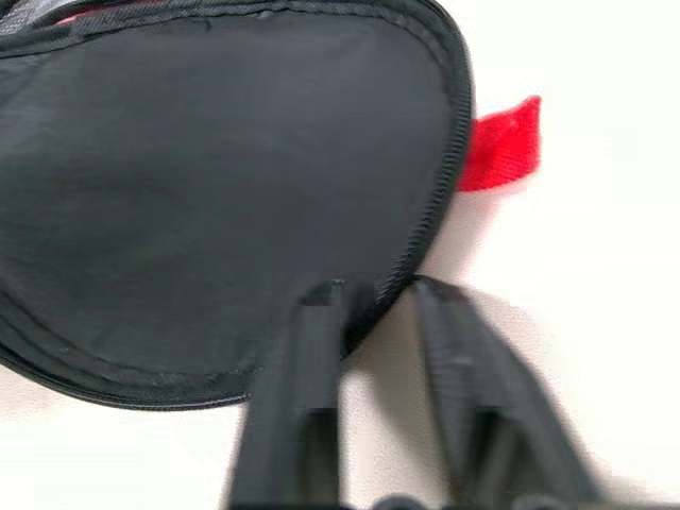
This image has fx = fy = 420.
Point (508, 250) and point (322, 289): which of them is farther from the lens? Probably point (508, 250).
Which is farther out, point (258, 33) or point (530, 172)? Point (258, 33), I'd say.
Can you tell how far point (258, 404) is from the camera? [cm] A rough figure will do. Estimated at 6 centimeters.
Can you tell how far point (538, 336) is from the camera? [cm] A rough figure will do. It's 10 centimeters away.
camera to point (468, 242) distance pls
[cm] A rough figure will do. Somewhere near 12 centimeters.
